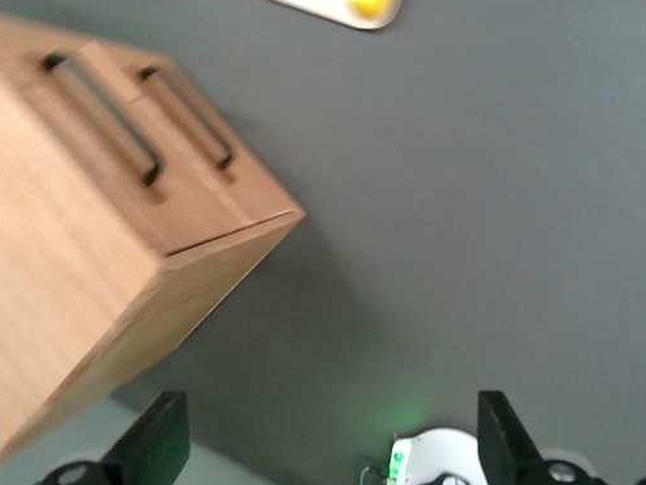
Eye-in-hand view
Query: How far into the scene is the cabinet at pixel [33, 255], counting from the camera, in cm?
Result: 50.8 cm
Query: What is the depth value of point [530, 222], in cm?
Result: 64.9 cm
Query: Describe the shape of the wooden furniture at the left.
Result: It is a rectangular box with straight edges and sharp corners.
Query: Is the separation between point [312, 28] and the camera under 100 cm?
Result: Yes
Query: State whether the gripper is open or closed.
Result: The gripper is open.
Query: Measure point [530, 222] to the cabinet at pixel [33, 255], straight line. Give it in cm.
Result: 58.5 cm
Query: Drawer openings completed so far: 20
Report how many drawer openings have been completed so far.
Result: 20 drawer openings
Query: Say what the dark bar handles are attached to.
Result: The dark bar handles are on the front of the wooden cabinet.
